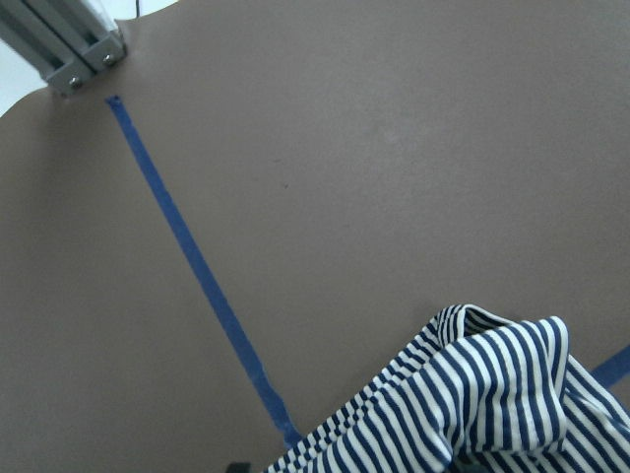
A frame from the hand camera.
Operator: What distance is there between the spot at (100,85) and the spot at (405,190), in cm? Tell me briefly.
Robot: approx 26.6 centimetres
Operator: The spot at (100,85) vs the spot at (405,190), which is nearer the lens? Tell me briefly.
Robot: The spot at (405,190), by the look of it.
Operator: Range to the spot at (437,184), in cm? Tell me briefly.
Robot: Its depth is about 26.9 centimetres.
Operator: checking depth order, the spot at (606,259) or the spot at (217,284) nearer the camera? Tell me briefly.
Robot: Looks like the spot at (606,259).
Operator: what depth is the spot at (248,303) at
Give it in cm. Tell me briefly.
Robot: The camera is 27.0 centimetres from the spot at (248,303).
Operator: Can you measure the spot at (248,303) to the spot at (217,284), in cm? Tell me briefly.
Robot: 2.5 centimetres
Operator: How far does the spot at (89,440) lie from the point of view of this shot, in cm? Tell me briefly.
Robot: Somewhere near 26.2 centimetres.
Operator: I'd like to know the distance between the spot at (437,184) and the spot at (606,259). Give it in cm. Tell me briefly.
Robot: Roughly 9.5 centimetres in a straight line.
